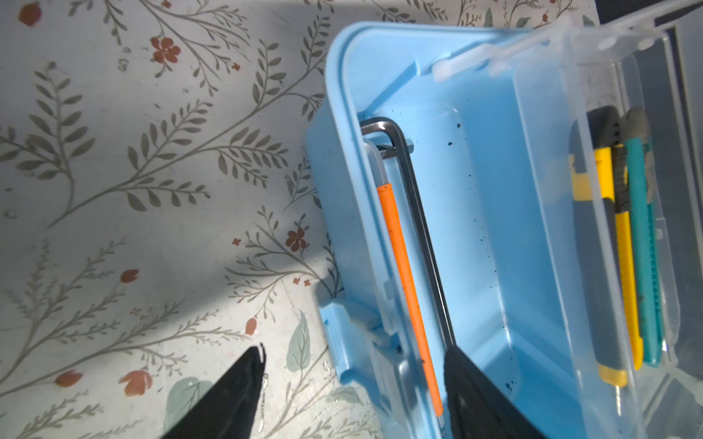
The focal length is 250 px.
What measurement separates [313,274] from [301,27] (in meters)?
0.15

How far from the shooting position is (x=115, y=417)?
113 millimetres

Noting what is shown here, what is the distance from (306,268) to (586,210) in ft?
0.48

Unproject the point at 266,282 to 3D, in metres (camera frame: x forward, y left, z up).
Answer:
(0.142, 0.049, -0.034)

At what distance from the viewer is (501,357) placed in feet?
0.72

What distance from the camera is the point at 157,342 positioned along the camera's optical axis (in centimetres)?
12.0

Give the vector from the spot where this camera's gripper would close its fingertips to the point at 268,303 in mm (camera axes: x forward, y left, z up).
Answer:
(48, 47, 6)

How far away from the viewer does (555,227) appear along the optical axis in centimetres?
12.9

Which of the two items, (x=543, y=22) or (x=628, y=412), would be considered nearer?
(x=628, y=412)

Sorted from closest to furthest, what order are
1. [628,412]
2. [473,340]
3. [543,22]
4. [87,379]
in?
1. [87,379]
2. [628,412]
3. [473,340]
4. [543,22]

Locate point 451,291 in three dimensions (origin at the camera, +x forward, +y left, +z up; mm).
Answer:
(199, -80, -54)

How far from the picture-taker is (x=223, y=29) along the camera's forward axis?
138 mm

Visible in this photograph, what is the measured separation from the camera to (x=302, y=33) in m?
0.16

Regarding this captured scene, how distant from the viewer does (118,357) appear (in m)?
0.11

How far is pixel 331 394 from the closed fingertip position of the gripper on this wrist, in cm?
8.1

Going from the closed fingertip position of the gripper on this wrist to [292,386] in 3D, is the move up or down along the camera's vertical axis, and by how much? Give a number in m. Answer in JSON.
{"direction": "down", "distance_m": 0.041}

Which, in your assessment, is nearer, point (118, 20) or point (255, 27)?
point (118, 20)

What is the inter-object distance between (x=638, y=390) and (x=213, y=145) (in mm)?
266

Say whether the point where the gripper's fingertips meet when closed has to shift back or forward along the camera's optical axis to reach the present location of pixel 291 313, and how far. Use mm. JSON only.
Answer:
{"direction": "forward", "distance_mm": 53}

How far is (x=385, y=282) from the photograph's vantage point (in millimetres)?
94

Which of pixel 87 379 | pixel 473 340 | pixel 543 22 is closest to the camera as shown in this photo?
pixel 87 379

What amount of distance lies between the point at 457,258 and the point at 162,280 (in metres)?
0.20

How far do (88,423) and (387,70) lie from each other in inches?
8.01

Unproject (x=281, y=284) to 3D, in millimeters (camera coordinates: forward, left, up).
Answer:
(146, 42, -36)

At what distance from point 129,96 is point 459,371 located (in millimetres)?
181

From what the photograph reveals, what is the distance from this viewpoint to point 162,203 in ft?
0.41

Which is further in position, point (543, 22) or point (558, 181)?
point (543, 22)
